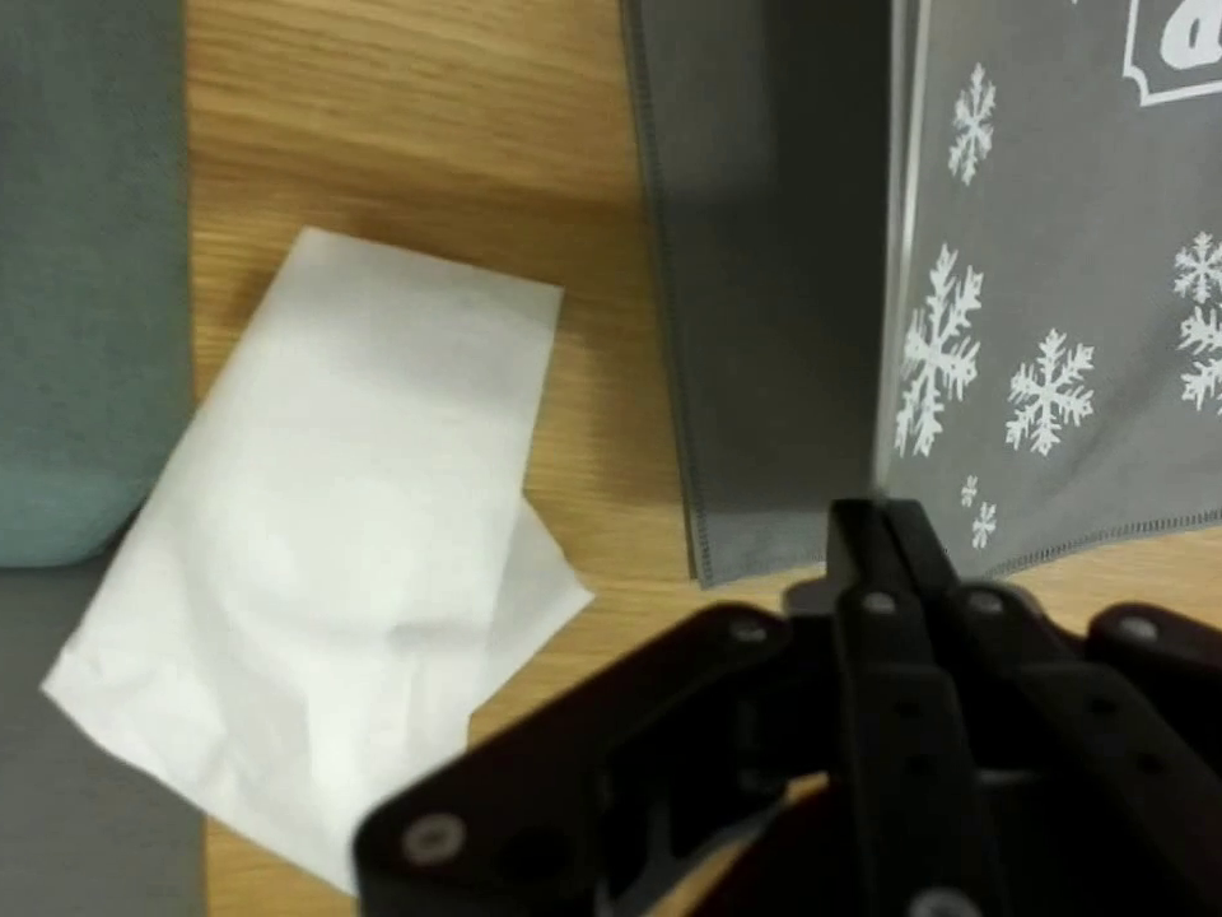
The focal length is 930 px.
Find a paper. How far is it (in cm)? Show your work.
Pixel: (343, 583)
Endpoints: (185, 436), (541, 644)
Apparent size = √((541 - 185)² + (644 - 436)²) = 412 px
Physical size ≈ 10.5 cm
Distance = focal length × physical size / apparent size = 930 × 10.5 / 412 = 23.7 cm
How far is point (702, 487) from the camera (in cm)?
25.3
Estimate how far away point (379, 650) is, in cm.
25.6
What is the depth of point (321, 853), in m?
0.28
